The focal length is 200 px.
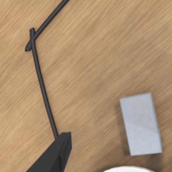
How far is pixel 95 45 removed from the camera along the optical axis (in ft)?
0.722

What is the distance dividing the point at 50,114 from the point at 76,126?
3.3 cm

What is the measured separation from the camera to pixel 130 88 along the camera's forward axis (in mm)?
208

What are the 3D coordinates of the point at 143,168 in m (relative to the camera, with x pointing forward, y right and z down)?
(0.177, 0.052, 0.075)

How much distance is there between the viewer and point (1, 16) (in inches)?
10.41

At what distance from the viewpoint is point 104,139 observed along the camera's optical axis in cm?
22.1

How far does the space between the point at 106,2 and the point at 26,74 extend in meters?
0.127

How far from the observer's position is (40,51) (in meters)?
0.246

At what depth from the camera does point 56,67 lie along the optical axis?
0.784ft

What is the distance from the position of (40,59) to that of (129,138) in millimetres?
140

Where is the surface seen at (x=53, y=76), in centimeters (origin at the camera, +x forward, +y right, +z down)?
(24.1, -3.8, -1.1)

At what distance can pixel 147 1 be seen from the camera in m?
0.198

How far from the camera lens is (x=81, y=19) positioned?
0.225 metres

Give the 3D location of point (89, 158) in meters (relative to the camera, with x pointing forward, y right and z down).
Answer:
(0.228, 0.004, 0.083)

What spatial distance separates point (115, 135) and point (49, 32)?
0.139 m

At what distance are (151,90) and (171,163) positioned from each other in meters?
0.077

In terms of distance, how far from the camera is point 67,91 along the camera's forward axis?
23.5 centimetres

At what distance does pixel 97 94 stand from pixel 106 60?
3.9 cm
